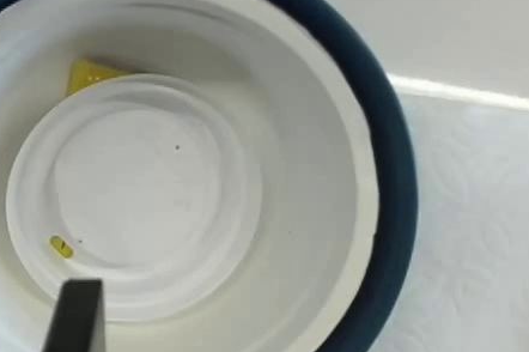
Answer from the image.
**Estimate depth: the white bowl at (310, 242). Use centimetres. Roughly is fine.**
About 32 centimetres from the camera.

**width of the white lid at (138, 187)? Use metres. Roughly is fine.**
Close to 0.09 metres.

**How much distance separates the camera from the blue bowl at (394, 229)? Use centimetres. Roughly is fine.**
It's about 30 centimetres away.

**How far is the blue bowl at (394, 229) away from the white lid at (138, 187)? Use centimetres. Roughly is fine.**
It's about 10 centimetres.

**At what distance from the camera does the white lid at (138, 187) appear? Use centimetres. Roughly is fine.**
Its depth is about 34 centimetres.

